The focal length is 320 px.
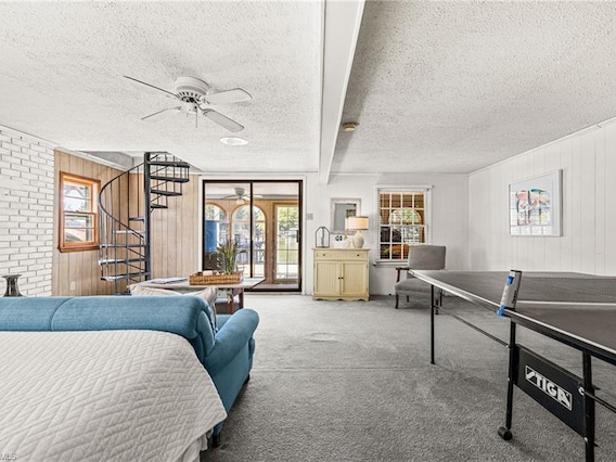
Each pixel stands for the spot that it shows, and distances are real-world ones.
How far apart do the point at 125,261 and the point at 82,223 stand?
0.97 metres

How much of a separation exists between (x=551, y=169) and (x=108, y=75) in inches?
175

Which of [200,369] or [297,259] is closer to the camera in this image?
[200,369]

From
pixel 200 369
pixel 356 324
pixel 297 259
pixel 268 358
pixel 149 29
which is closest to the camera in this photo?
pixel 200 369

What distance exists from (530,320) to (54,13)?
8.55ft

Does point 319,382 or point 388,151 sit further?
point 388,151

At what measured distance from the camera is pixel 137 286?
2.06 m

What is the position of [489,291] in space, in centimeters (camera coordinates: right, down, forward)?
(106, 35, 184)

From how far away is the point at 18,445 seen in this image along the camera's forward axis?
779mm

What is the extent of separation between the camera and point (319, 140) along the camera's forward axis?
3348 mm

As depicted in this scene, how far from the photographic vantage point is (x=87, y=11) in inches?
62.9

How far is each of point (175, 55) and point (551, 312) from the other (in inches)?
94.6

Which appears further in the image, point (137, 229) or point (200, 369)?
point (137, 229)

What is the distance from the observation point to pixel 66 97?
2.64 metres

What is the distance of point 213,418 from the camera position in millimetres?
1394

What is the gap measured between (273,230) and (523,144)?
4.53 meters

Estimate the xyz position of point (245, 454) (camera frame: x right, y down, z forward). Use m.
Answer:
(-0.32, 1.14, 1.64)

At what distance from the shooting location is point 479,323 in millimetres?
3812

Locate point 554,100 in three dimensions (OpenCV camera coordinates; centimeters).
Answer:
(195, -103, 247)

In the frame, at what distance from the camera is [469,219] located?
5664mm

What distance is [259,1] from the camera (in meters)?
1.50

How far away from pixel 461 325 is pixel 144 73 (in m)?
3.92

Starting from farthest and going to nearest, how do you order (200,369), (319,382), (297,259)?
(297,259) → (319,382) → (200,369)
